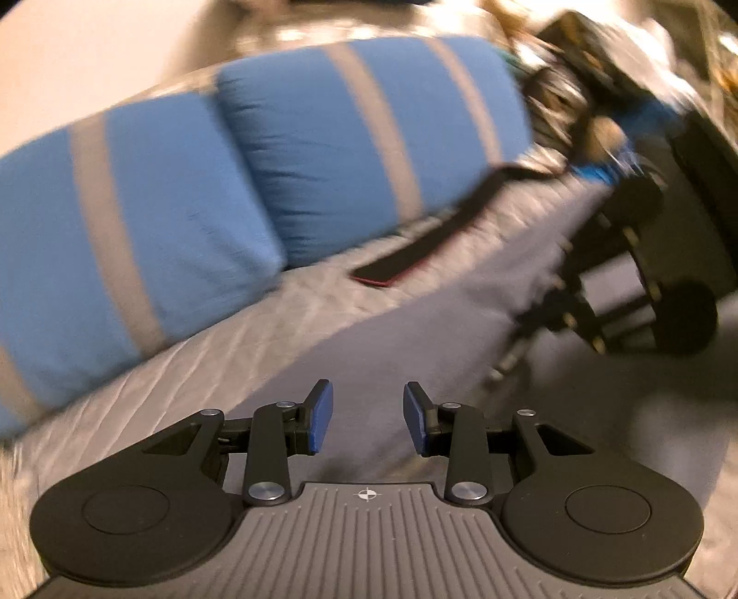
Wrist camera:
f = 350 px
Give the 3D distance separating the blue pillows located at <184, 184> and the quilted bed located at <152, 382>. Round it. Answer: ~24 centimeters
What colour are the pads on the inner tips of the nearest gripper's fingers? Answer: Blue
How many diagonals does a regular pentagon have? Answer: A regular pentagon has five diagonals.
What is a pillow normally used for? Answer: It supports a person's head while they rest or sleep.
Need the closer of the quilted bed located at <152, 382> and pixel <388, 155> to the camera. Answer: the quilted bed located at <152, 382>
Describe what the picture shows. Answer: A black gripper faces a quilted surface where a grey cloth is spread out in front of striped cushions, with a second dark gripper reaching in from the right.
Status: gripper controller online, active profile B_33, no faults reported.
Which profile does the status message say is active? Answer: B_33
